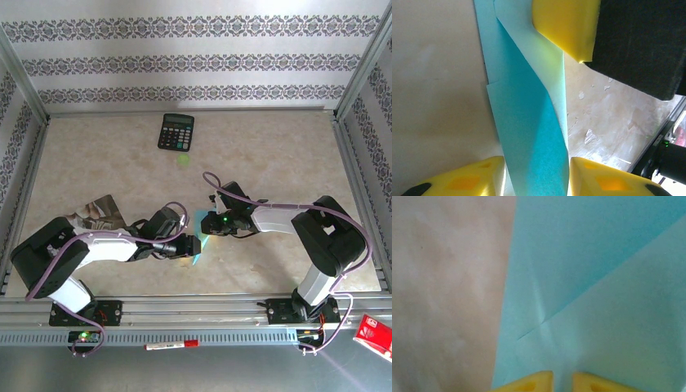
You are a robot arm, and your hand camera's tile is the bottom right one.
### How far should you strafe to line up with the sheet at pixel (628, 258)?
1.5 cm right.

